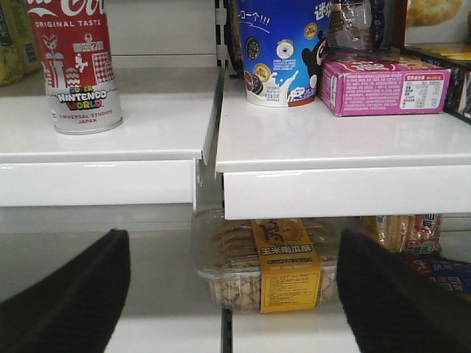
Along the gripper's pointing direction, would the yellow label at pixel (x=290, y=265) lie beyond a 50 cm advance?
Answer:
Nope.
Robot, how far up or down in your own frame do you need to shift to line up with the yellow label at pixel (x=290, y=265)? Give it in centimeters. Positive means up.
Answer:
-20
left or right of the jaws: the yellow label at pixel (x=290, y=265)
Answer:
right
